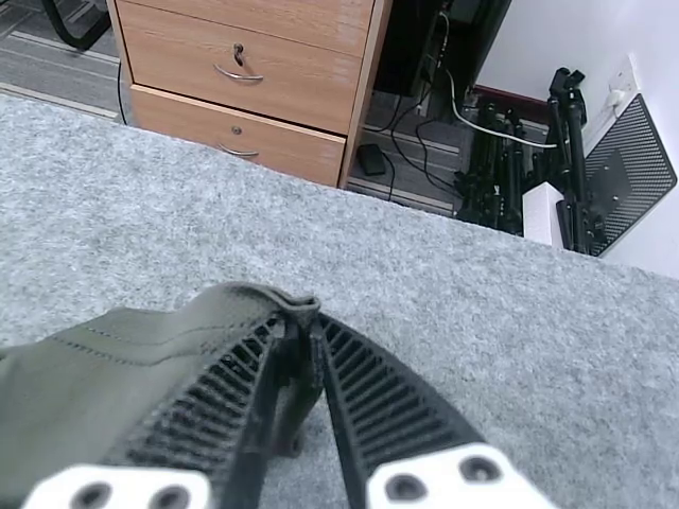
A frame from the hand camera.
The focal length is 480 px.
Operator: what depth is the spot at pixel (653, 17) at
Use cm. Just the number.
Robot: 96.0
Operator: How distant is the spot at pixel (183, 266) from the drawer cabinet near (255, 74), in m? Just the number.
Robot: 0.730
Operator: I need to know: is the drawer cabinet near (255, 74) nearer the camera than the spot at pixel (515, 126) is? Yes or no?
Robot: yes
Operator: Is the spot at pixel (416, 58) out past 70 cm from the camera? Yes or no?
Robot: yes
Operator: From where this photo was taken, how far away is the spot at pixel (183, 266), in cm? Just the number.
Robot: 23.1
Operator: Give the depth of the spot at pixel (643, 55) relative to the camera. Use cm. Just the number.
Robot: 95.8
